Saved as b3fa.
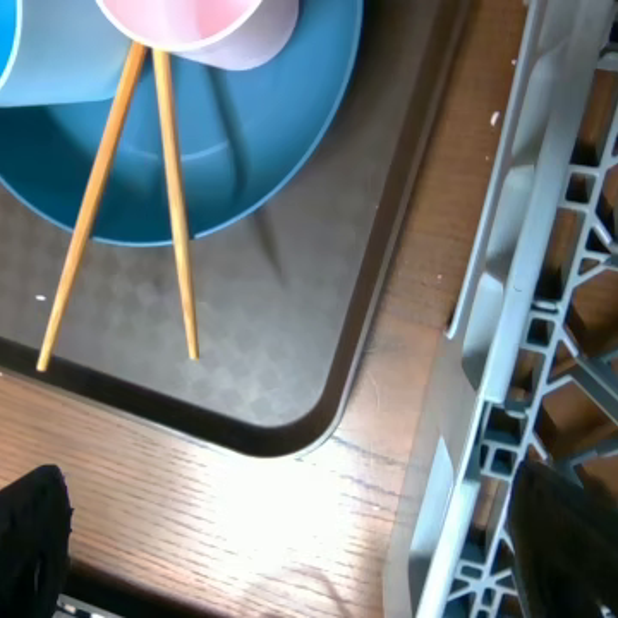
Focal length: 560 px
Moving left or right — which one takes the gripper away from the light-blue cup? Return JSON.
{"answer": "right"}
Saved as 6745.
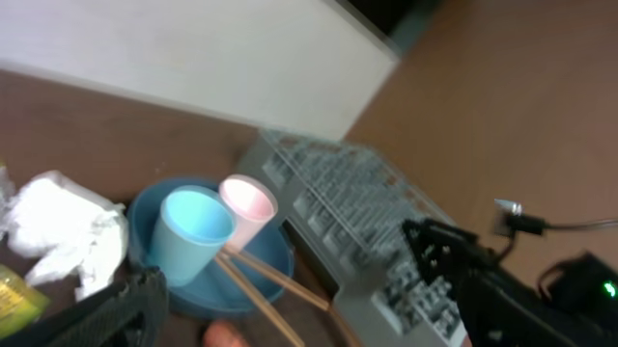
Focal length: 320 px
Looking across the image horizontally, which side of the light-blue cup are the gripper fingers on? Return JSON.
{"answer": "right"}
